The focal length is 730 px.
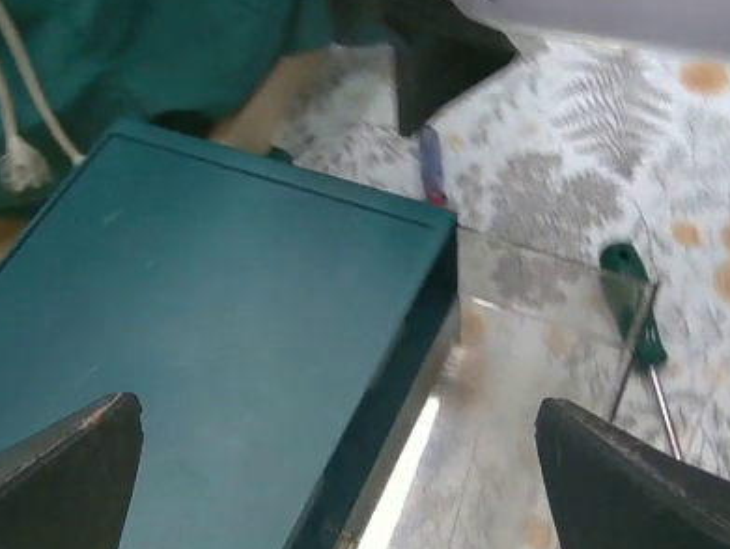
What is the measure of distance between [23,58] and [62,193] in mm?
126

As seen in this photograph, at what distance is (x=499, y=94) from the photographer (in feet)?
2.202

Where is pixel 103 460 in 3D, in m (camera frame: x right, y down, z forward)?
(-0.046, 0.032, 0.125)

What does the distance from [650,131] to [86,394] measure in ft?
1.624

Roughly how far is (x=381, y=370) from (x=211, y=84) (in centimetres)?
32.0

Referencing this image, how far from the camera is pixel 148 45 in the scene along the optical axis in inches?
21.10

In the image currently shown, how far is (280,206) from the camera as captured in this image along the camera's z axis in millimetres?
411

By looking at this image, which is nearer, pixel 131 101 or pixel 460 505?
pixel 460 505

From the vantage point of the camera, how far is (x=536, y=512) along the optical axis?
45.4 centimetres

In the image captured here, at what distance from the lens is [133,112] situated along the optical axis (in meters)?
0.562

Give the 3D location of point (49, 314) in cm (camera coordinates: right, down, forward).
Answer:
(-16.9, 2.2, 38.7)

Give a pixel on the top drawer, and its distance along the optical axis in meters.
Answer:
(508,486), 0.465 meters

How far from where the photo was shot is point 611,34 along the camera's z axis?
727 mm

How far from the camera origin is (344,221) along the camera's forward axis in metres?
0.399

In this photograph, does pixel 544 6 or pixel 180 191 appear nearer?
pixel 180 191

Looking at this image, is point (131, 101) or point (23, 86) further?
point (131, 101)

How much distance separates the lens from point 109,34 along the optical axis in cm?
51.6

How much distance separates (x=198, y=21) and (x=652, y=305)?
38.4cm
